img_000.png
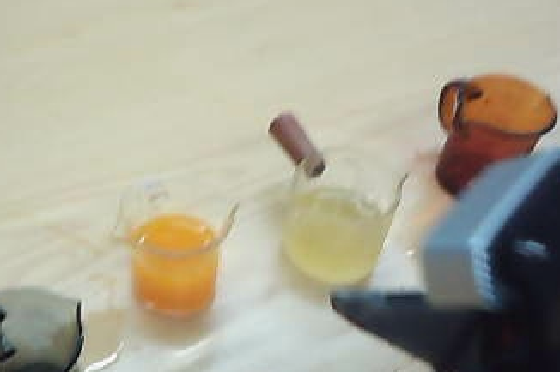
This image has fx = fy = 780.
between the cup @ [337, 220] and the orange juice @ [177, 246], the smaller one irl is the orange juice.
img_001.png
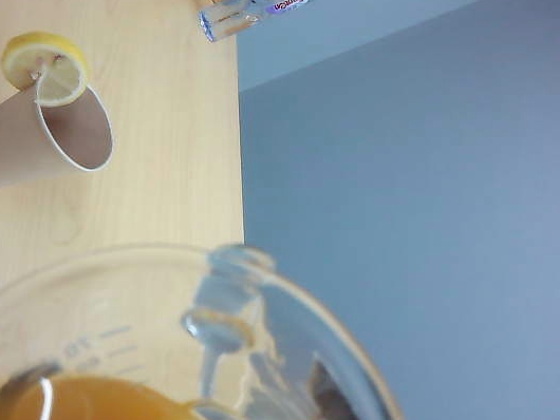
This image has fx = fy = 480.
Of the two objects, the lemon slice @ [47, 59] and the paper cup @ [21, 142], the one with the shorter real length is the lemon slice.
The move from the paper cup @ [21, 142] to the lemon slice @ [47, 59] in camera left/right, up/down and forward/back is 20 mm right, 53 mm up and 7 mm back.
